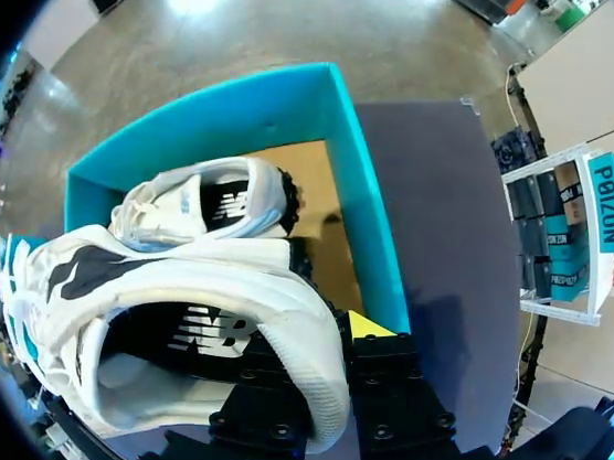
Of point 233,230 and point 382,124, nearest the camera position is point 233,230.
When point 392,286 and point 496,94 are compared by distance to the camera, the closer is point 392,286.
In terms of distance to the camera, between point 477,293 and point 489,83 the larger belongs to point 489,83.
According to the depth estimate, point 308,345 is 7.2 centimeters from the camera.
